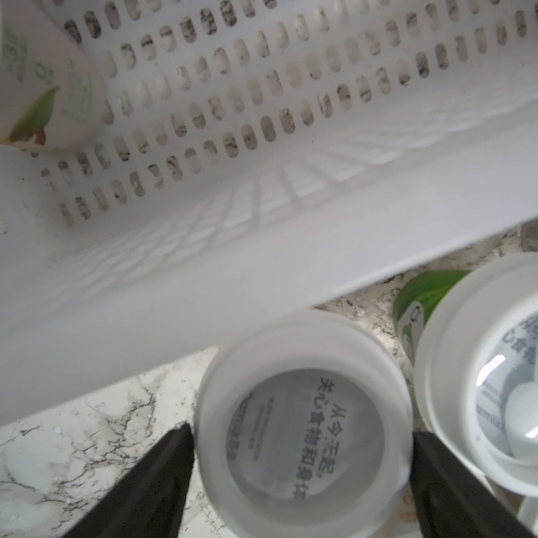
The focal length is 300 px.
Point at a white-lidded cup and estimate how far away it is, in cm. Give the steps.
Position in the image: (340, 454)
Endpoints: (194, 424), (412, 424)
Apparent span = 412 − 194 = 218 px
True span ≈ 6.0 cm
Depth = focal length × true span / apparent span = 300 × 6.0 / 218 = 8.3 cm
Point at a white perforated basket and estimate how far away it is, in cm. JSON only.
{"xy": [319, 141], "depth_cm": 14.1}
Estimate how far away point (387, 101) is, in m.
0.140
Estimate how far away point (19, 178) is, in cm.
13.9
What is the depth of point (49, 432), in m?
0.167
